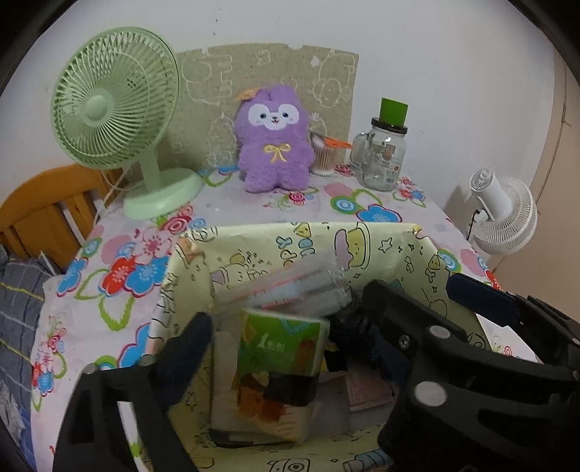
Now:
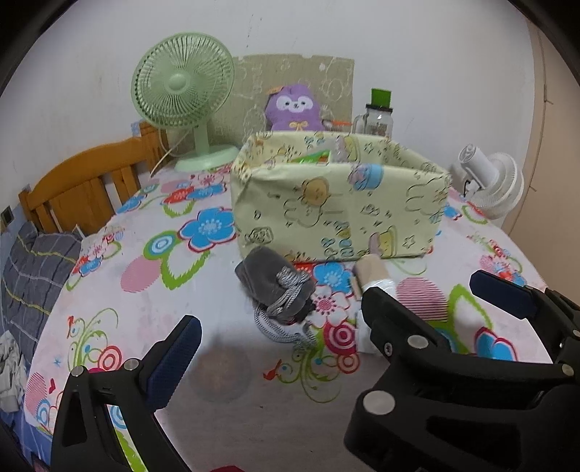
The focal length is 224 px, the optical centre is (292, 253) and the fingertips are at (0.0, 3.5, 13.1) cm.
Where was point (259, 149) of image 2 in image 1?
[197, 262]
